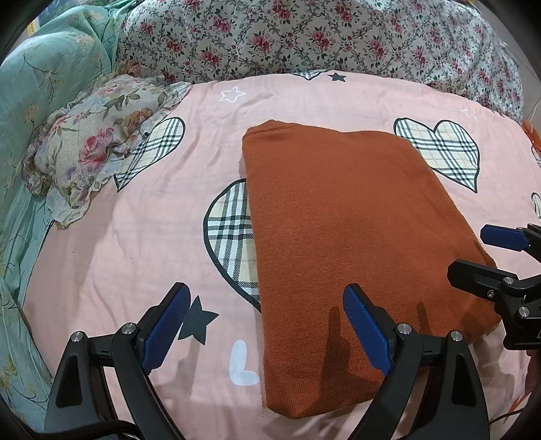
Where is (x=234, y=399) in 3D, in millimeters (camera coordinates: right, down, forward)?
(-27, 142, 128)

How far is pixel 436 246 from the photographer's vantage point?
14.0 cm

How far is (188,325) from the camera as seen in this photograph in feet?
0.559

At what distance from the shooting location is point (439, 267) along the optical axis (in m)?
0.130

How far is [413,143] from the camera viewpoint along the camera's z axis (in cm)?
27.6

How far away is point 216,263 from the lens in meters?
0.204

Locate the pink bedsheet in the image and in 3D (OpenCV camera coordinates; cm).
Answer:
(135,243), at (-17.0, 2.1, 23.1)

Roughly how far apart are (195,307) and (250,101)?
0.372 m

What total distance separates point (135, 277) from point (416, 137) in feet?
1.588

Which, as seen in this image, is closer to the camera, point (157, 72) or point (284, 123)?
point (284, 123)

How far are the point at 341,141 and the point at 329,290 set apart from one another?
18.9cm

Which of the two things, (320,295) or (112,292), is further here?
(112,292)

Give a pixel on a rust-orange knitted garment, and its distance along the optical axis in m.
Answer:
[345,237], 0.155 m

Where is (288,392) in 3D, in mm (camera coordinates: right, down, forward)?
(15, 113, 109)

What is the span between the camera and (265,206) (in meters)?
0.183

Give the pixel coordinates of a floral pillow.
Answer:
(94, 141)

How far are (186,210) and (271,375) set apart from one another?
0.209m

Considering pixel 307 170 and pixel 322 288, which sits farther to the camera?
pixel 307 170

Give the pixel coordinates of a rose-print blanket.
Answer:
[304, 37]

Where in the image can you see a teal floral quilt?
[30,88]

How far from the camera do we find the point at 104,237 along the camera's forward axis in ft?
0.805

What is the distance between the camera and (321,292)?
135 millimetres
